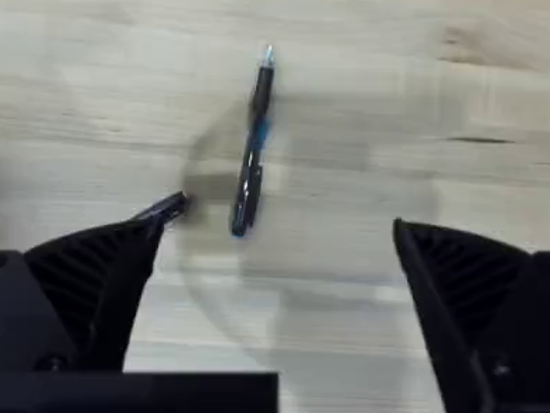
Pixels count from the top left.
Would the point at x=444, y=170 be more than 16 centimetres from the camera in this shot? Write 1 for yes and 0 for no.
1
What is the direct line distance between the point at x=174, y=144 and the point at x=311, y=38? No need to be exact. Say it as you would aloud.
thirteen centimetres
Quick one: depth of the point at x=147, y=106? No need to be exact. Say it as you would aloud.
thirty-eight centimetres
Estimate how far from the lens the point at x=311, y=38 is. No need to be exact. Say it as you would aloud.
thirty-eight centimetres
Find the distance between the point at x=323, y=212 and the point at x=147, y=106. No need to be exact. Say it as you would aloud.
fifteen centimetres
Between the point at x=320, y=292 and the point at x=528, y=17, what's the distance? No need to be exact. Say it as you would aloud.
twenty-seven centimetres
